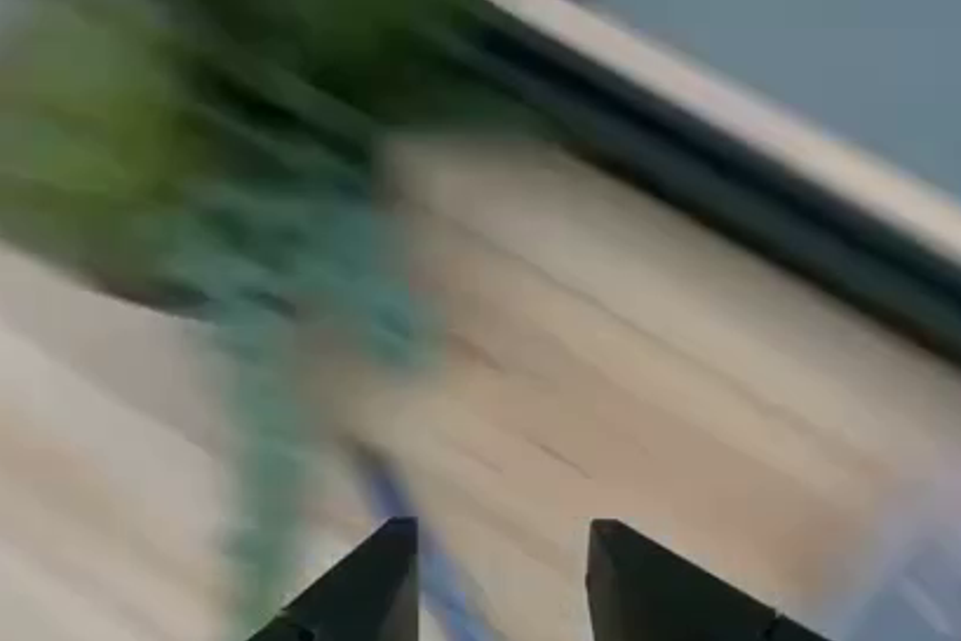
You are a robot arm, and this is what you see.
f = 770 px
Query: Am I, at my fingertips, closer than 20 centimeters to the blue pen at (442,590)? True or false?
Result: True.
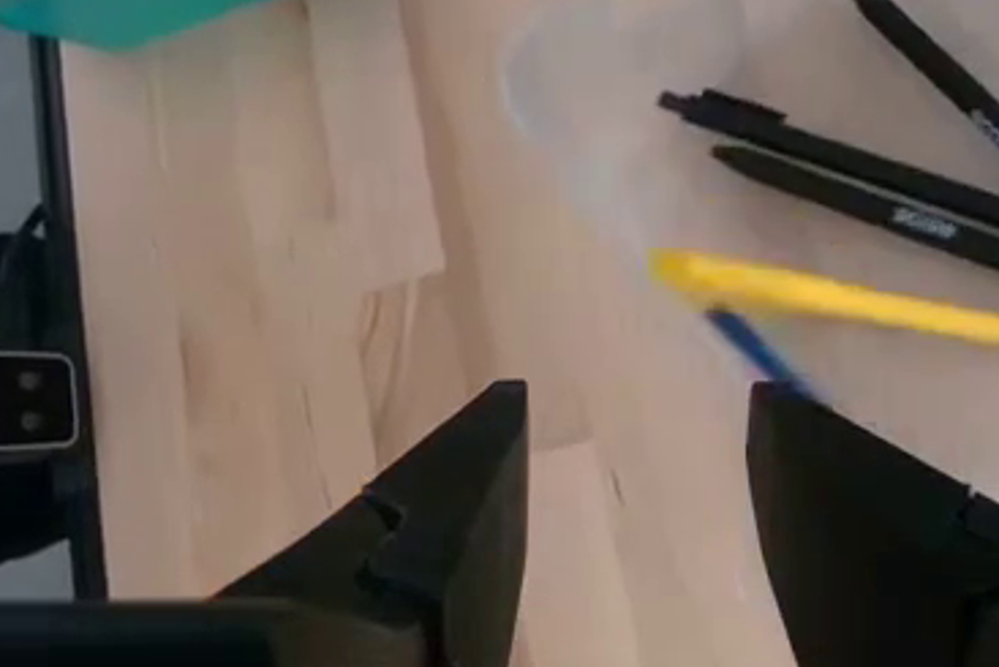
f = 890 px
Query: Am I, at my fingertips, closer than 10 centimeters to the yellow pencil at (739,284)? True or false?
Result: False.
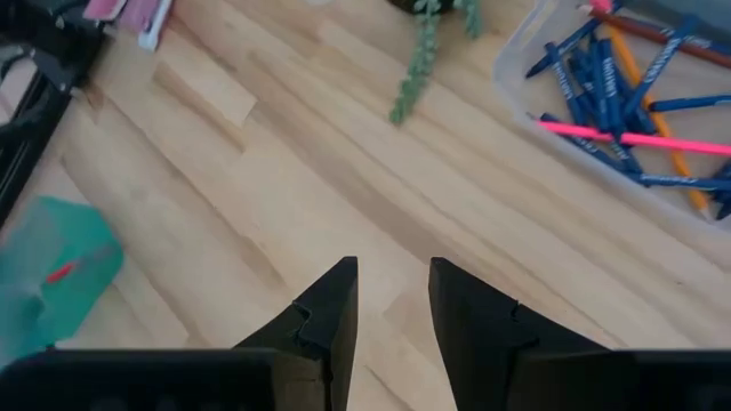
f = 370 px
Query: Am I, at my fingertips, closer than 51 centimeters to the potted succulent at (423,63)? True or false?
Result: True.
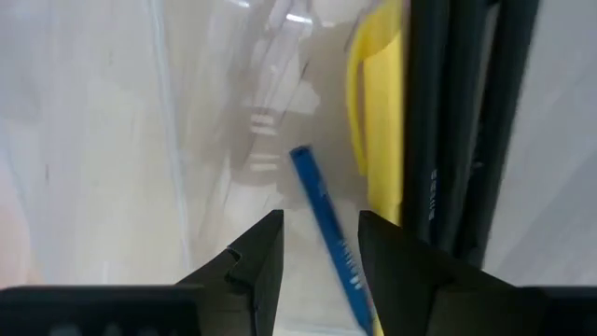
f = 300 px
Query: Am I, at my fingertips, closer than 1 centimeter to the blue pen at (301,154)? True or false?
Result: False.
